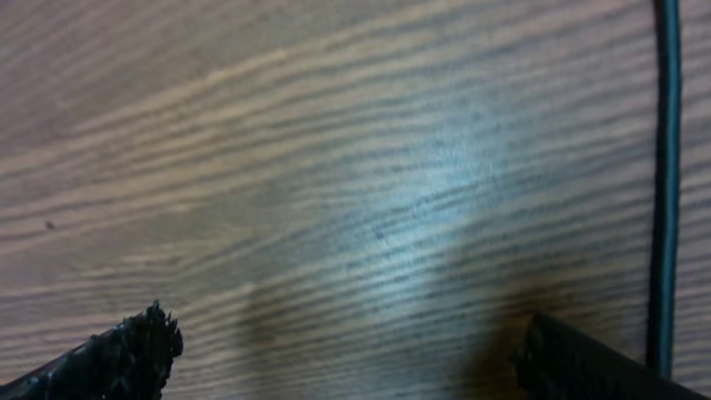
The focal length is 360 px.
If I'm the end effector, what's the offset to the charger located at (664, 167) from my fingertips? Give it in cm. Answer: Right: 8.8 cm, then up: 3.8 cm, then forward: 2.3 cm.
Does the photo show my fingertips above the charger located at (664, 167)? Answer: No.
